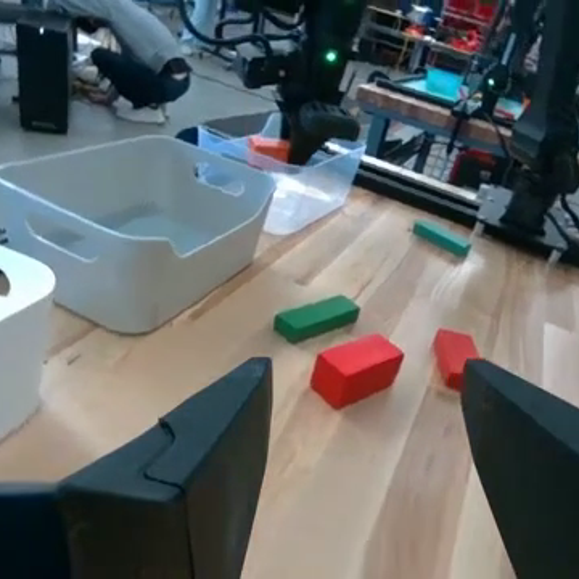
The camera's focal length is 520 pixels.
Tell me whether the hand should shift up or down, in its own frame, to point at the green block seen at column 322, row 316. Down
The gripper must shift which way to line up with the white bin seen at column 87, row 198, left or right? Left
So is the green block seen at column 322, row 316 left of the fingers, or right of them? Left
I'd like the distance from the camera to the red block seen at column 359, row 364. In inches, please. About 13.8 inches
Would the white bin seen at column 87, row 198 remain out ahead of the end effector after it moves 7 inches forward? Yes
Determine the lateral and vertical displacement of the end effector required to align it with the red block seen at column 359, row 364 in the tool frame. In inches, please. 0.4 inches right / 4.3 inches down
